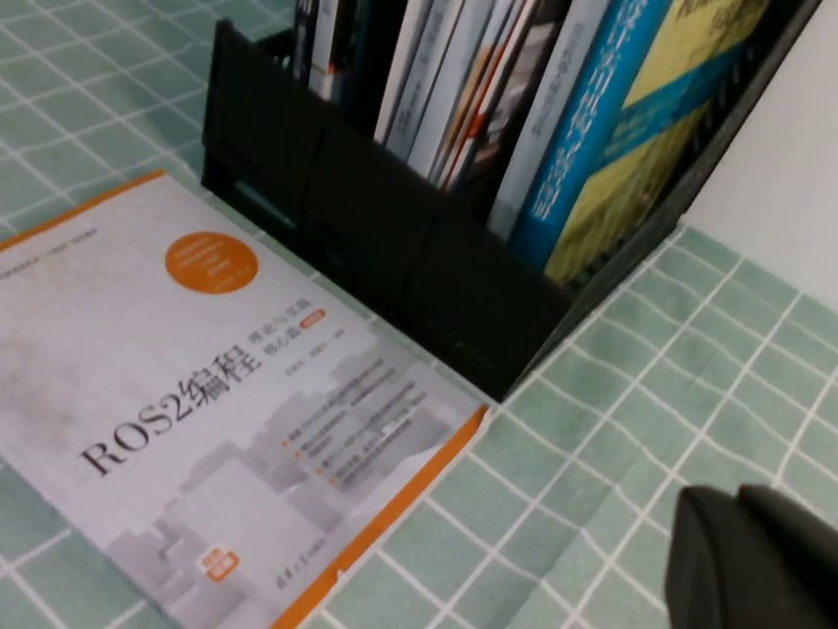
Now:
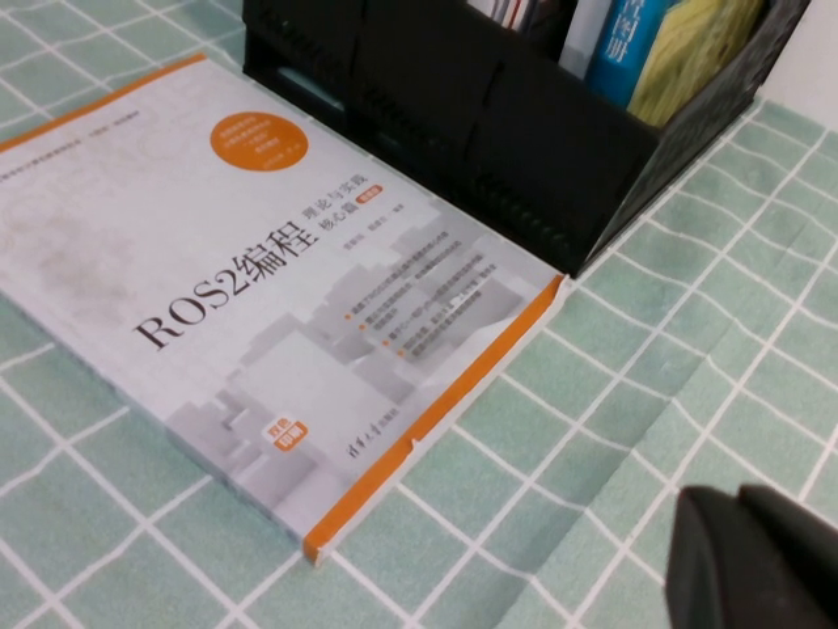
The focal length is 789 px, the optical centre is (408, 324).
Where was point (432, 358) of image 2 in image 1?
[362, 486]
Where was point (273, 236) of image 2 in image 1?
[218, 360]
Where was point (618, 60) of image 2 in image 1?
[542, 219]
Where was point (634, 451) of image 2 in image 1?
[543, 581]
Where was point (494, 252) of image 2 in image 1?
[425, 380]
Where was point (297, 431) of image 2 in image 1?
[229, 562]
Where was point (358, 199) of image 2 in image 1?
[301, 324]
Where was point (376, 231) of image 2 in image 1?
[317, 357]
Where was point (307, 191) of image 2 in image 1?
[253, 315]
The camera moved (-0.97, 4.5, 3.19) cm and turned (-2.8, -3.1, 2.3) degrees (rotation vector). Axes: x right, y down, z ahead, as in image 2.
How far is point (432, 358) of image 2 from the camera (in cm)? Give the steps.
In image 1: (362, 486)
Lens distortion: small
Corrected for the turn = (362, 486) rotated by (2.8, 3.1, -2.3) degrees = (411, 447)
Shift in y = 447 − 358 = 89 px
Pixels from centre = 447 − 324 = 123 px
Depth = (focal length × move down − pixels from centre × move ahead) ÷ shift = (789 × 4.5 − 123 × 3.19) ÷ 89 = (3550.5 − 392.37) ÷ 89 = 3158.13 ÷ 89 = 35.5 cm
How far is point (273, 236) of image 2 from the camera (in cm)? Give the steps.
In image 1: (218, 360)
Lens distortion: small
Corrected for the turn = (218, 360) rotated by (2.8, 3.1, -2.3) degrees = (264, 328)
Shift in y = 328 − 236 = 92 px
Pixels from centre = 328 − 324 = 4 px
Depth = (focal length × move down − pixels from centre × move ahead) ÷ shift = (789 × 4.5 − 4 × 3.19) ÷ 92 = (3550.5 − 12.76) ÷ 92 = 3537.74 ÷ 92 = 38.5 cm
